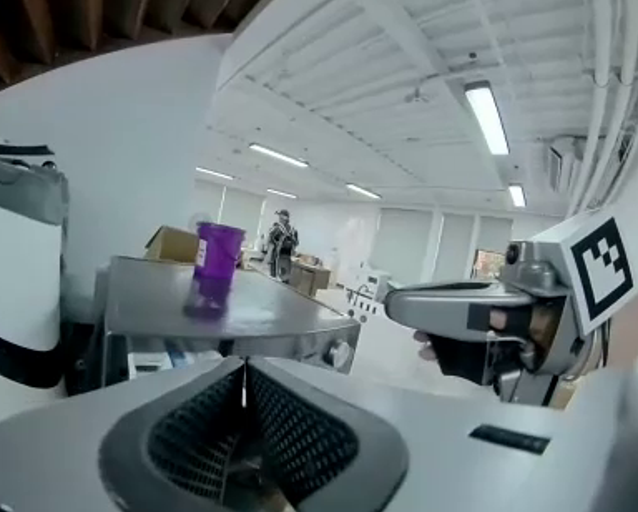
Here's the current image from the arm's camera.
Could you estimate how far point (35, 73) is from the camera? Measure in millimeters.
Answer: Approx. 589mm
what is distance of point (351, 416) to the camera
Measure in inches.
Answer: Approx. 2.7in
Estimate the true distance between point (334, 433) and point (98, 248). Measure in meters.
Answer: Approx. 1.761m
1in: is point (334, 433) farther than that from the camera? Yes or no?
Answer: Yes
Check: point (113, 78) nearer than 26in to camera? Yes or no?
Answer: No
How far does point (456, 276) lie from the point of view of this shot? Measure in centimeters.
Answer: Approx. 560.8cm
